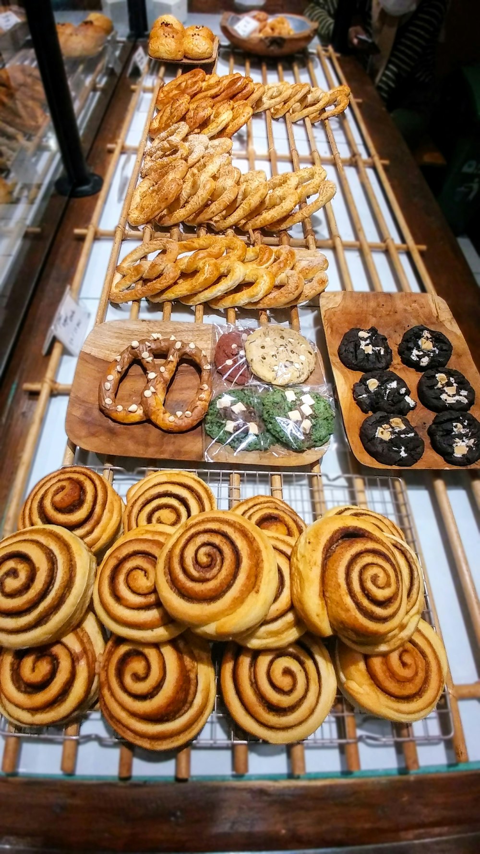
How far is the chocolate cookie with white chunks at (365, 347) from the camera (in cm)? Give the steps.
Endpoints: (337, 351), (392, 351)
Real size ≈ 8.0 cm
Size in pixels = 392 − 337 = 55 px
Focal length ≈ 490 px
Distance from the camera = focal length × real size / size in pixels = 490 × 8.0 / 55 = 71.3 cm
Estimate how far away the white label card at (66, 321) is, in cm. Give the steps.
Endpoints: (69, 288), (43, 354)
Real size ≈ 11.2 cm
Size in pixels = √((69 − 43)² + (354 − 288)²) = 71 px
Distance from the camera = focal length × real size / size in pixels = 490 × 11.2 / 71 = 77.3 cm
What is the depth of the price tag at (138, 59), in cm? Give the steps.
Endpoints: (141, 45), (130, 76)
Real size ≈ 8.4 cm
Size in pixels = √((141 − 130)² + (76 − 45)²) = 33 px
Distance from the camera = focal length × real size / size in pixels = 490 × 8.4 / 33 = 124.7 cm
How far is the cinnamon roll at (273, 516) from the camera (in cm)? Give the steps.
Endpoints: (243, 500), (300, 534)
Real size ≈ 7.4 cm
Size in pixels = √((300 − 243)² + (534 − 500)²) = 66 px
Distance from the camera = focal length × real size / size in pixels = 490 × 7.4 / 66 = 54.9 cm
